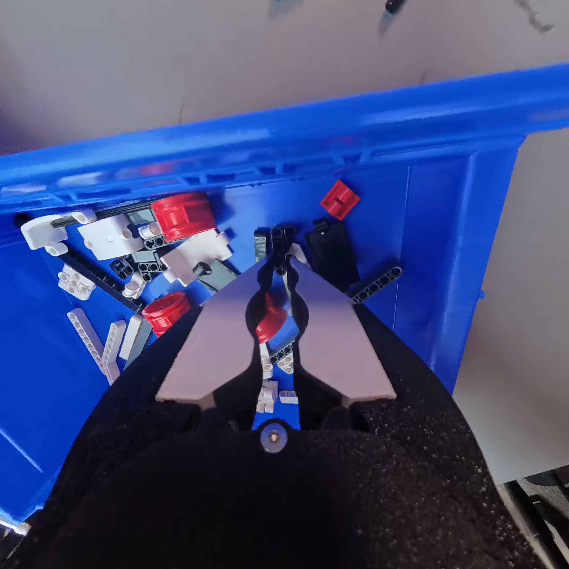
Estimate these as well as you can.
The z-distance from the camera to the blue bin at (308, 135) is two inches.
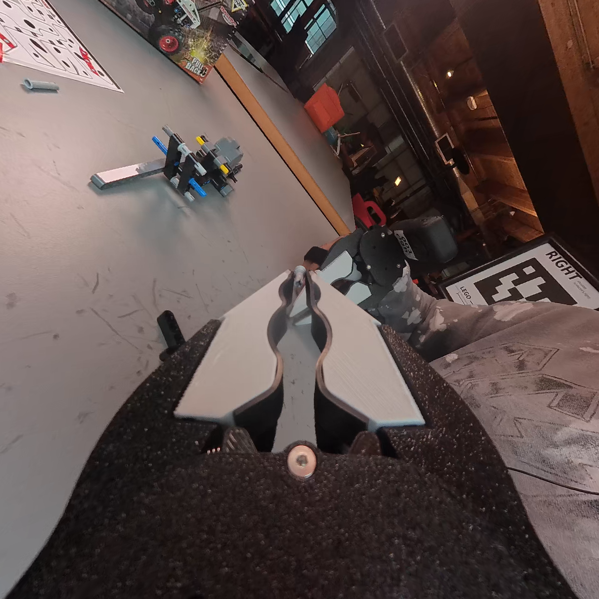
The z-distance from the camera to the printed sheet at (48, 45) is eight inches.
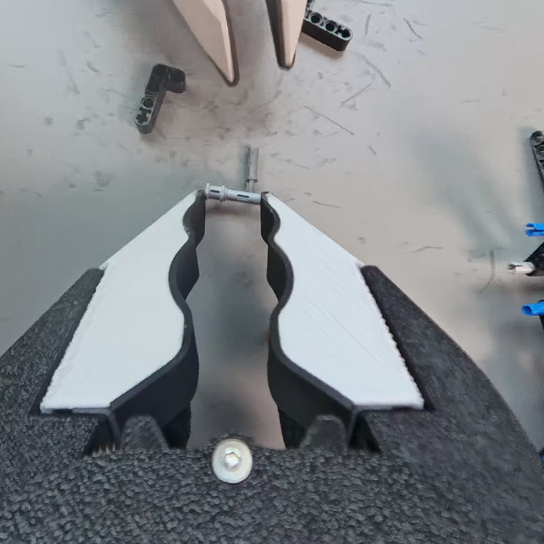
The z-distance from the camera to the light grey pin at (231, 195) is six inches.
